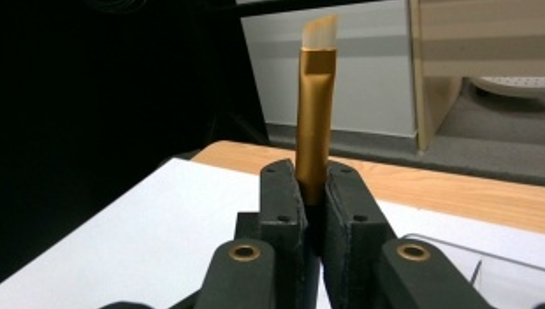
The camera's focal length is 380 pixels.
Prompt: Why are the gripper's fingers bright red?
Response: The gripper's fingers are black, not bright red.

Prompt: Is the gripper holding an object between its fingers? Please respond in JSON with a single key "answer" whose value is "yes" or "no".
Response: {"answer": "yes"}

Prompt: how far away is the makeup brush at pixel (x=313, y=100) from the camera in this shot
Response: It's roughly 8.8 centimeters from the lens.

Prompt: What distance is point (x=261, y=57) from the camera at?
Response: Its depth is about 173.3 centimeters.

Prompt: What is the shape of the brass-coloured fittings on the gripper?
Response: The brass-coloured fittings are ring-shaped.

